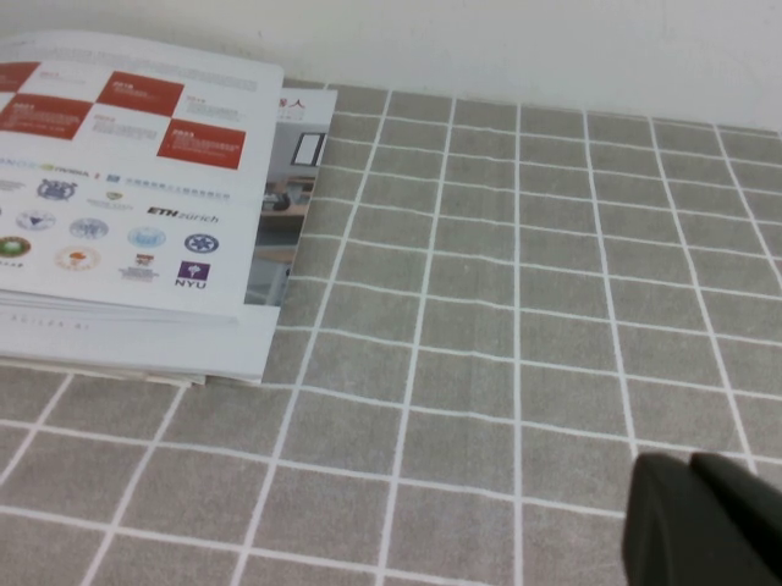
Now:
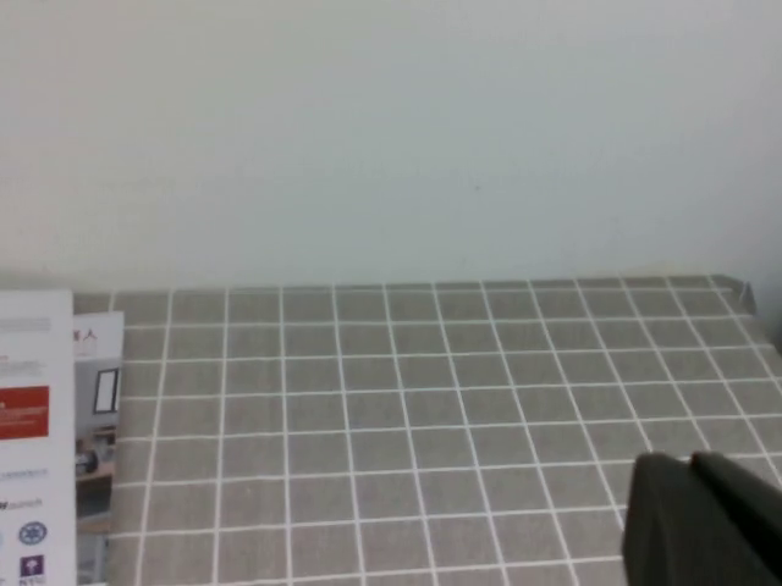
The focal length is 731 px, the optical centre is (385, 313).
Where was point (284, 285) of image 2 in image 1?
[523, 102]
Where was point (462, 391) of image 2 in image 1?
[760, 223]
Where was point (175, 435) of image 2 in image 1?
[380, 204]
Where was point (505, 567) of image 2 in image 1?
out of view
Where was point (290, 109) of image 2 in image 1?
out of view
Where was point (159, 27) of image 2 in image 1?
out of view
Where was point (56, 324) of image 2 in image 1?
[263, 87]
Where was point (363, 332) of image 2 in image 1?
[621, 153]
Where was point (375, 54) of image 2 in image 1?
out of view
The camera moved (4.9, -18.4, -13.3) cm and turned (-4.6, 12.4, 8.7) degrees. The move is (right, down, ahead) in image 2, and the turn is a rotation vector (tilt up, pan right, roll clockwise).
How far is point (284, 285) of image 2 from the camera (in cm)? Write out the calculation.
Same point in image 1: (523, 102)
Lens distortion: small
Corrected for the turn = (523, 102) rotated by (4.6, -12.4, -8.7) degrees = (327, 33)
Shift in y = 33 - 285 = -252 px
Pixels from centre = 33 - 313 = -280 px
Depth = (focal length * move down - pixels from centre * move ahead) / shift = (731 * (-18.4) - (-280) * (-13.3)) / (-252) = (-13450.4 - 3724) / (-252) = -17174.4 / (-252) = 68.2 cm
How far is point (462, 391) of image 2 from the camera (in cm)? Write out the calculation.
Same point in image 1: (760, 223)
Lens distortion: small
Corrected for the turn = (760, 223) rotated by (4.6, -12.4, -8.7) degrees = (562, 131)
Shift in y = 131 - 391 = -260 px
Pixels from centre = 131 - 313 = -182 px
Depth = (focal length * move down - pixels from centre * move ahead) / shift = (731 * (-18.4) - (-182) * (-13.3)) / (-260) = (-13450.4 - 2420.6) / (-260) = -15871 / (-260) = 61.0 cm
